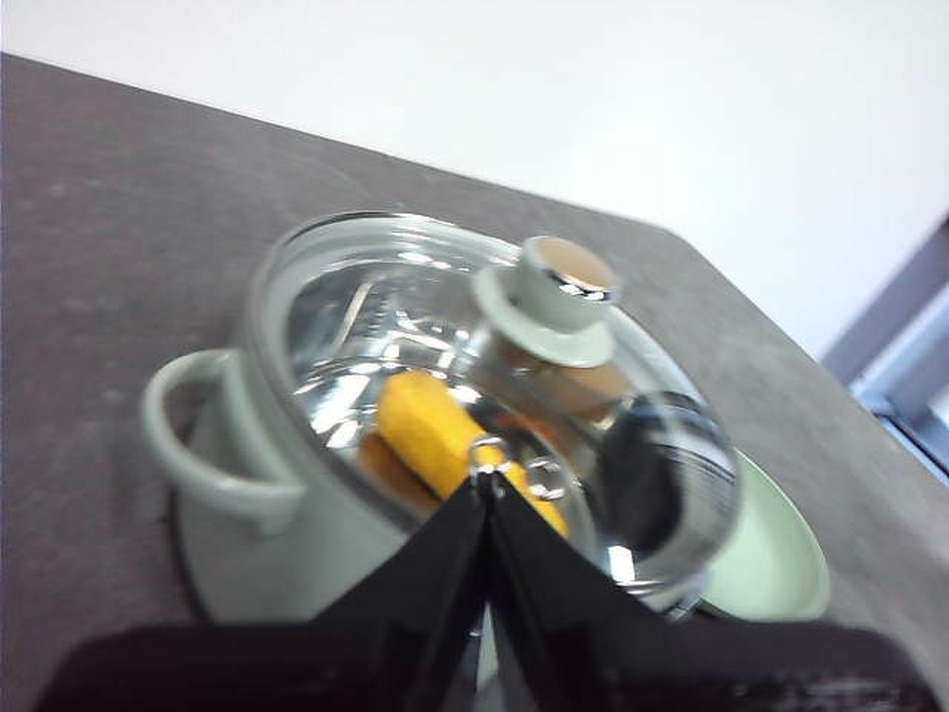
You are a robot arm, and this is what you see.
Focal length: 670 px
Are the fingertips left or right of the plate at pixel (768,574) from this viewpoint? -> left
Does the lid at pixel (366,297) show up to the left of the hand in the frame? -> yes
